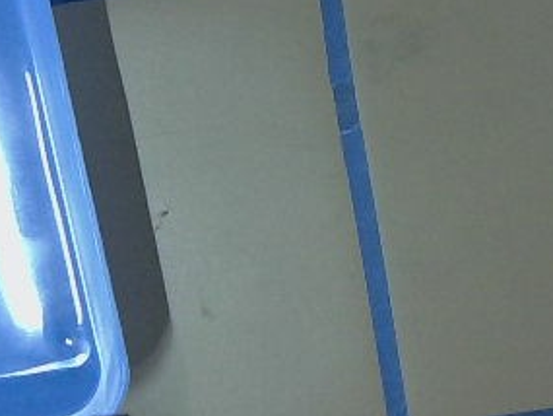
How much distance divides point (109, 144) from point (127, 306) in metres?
0.08

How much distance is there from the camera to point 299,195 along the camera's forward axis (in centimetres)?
42.5

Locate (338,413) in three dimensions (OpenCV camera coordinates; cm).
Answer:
(3.1, 9.9, 45.3)

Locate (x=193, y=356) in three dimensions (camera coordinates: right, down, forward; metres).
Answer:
(-0.040, 0.071, 0.452)

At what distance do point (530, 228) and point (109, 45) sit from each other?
213mm

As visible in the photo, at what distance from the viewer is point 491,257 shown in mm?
423

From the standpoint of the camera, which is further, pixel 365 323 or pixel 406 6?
pixel 365 323

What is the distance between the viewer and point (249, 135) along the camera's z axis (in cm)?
41.9

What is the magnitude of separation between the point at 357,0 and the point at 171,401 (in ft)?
0.71

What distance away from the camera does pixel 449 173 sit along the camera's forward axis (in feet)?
1.36

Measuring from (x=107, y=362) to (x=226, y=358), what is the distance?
0.191ft

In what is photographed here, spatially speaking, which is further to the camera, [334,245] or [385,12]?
[334,245]

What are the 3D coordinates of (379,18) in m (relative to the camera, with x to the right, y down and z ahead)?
(0.046, -0.085, 0.398)

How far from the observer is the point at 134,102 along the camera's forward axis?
42.0 centimetres

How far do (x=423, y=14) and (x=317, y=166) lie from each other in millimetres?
86

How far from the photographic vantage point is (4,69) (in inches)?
16.54

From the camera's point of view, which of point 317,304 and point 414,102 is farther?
point 317,304

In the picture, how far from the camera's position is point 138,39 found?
0.41 meters

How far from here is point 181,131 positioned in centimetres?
42.2

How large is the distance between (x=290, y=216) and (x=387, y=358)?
3.32 inches

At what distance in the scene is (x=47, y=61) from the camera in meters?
0.39
